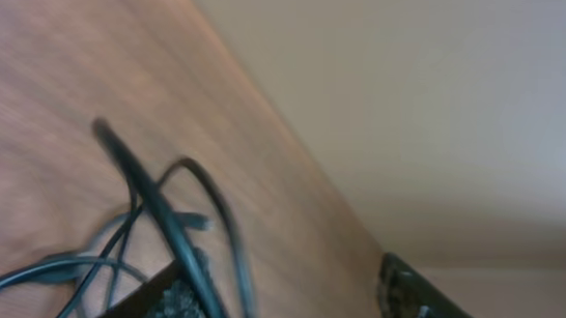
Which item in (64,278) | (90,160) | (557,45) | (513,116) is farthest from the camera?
(513,116)

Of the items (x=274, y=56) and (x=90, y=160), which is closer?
(x=90, y=160)

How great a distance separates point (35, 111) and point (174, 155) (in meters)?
0.133

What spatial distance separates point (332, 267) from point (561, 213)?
0.457 metres

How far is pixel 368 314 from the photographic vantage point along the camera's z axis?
76.8cm

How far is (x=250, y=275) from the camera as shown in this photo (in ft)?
1.462

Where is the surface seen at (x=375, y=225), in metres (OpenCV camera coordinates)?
(0.226, 0.161, 0.812)

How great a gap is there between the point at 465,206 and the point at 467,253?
229 mm

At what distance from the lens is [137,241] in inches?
12.54

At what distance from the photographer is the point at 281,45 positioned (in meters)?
0.460

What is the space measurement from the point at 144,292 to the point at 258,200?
416 millimetres

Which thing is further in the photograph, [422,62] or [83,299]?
[422,62]

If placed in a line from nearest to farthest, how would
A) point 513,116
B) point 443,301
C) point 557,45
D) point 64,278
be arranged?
1. point 443,301
2. point 64,278
3. point 557,45
4. point 513,116

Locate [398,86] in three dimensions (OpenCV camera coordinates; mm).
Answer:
(166, -104, 471)

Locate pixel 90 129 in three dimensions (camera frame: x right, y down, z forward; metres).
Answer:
(-0.167, -0.025, 0.296)

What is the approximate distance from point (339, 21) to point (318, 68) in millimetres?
81

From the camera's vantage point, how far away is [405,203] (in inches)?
27.94

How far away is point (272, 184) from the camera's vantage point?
1.707 feet

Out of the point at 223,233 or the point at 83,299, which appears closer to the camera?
the point at 83,299

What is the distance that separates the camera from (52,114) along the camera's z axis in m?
0.272

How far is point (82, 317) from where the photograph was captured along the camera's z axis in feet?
0.887

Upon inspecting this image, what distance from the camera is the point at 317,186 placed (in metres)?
0.650

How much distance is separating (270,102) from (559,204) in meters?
0.570
